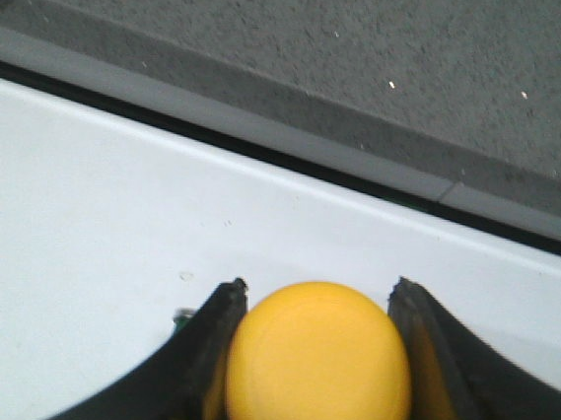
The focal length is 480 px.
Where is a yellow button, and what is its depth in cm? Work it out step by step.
Pixel: (318, 375)
Opposite edges: (227, 372), (408, 372)
Apparent span = 408 - 227 = 181 px
True span ~ 3.7 cm
Depth = focal length * true span / apparent span = 480 * 3.7 / 181 = 9.8 cm
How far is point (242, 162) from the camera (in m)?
0.402
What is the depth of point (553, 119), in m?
0.389
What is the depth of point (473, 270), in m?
0.405
